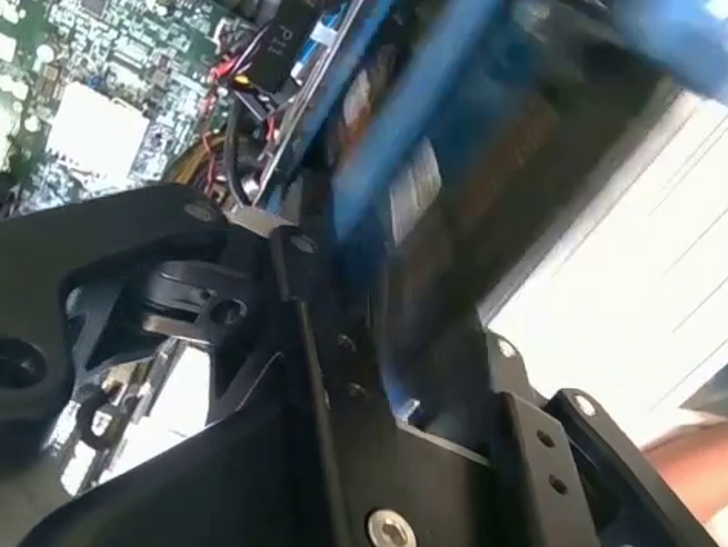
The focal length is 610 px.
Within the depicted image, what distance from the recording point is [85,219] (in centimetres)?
9.0

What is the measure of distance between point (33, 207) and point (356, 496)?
35.4 centimetres

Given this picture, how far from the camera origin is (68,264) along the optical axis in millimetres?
80

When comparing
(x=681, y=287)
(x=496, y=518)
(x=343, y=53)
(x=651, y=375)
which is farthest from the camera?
(x=651, y=375)

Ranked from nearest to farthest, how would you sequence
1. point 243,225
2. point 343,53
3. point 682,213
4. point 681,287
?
point 243,225
point 343,53
point 682,213
point 681,287

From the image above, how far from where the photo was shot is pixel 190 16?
0.301 m

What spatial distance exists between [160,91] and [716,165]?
32.3cm

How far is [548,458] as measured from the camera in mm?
91

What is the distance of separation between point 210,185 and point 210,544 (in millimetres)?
243

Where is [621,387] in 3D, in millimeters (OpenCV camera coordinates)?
(191, 85, 458)

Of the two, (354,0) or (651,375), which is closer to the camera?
(354,0)

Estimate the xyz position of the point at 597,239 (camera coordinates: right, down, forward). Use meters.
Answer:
(0.149, -0.022, 0.391)

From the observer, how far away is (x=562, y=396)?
0.116 meters

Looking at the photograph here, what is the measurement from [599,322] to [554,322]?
31 mm

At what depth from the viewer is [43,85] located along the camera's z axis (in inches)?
12.51

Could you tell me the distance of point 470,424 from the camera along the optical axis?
107mm

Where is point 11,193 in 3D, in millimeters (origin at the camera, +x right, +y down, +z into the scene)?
(-198, -45, 335)

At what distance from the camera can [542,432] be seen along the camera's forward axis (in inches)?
3.81

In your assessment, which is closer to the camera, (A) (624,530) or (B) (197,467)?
(B) (197,467)

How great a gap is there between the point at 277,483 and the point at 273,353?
0.024 meters

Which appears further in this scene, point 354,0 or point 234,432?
point 354,0

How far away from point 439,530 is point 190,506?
0.032 m

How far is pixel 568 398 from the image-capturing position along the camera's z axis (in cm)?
11.6
